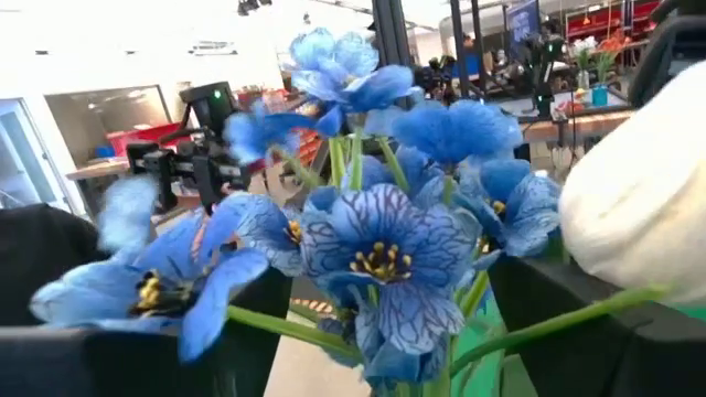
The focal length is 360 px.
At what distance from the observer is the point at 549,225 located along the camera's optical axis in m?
0.097

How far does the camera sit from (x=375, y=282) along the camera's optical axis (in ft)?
0.288

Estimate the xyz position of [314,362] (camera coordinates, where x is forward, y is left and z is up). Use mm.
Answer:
(489, 47, -227)

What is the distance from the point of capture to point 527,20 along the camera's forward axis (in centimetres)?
282.6

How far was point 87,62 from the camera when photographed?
13.759 ft

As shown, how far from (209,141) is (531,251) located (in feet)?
1.488

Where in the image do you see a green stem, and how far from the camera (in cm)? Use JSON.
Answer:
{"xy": [553, 324], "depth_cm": 7.5}

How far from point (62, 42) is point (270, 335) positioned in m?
5.450

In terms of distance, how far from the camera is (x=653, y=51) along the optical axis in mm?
249

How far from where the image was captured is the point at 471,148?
11.6cm

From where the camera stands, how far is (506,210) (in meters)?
0.107

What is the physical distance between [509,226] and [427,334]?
0.042 meters

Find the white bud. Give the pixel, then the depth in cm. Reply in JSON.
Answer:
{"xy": [646, 210], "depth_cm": 7.0}

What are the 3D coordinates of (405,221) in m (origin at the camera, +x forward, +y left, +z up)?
(0.088, -0.014, -0.006)

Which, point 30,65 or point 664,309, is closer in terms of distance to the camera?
point 664,309

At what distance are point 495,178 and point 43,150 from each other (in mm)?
5539

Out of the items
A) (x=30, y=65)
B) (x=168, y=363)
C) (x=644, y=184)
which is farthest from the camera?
(x=30, y=65)

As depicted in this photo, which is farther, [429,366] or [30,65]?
[30,65]

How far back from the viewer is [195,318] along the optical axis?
0.199ft

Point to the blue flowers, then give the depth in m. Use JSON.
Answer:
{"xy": [380, 254], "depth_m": 0.089}
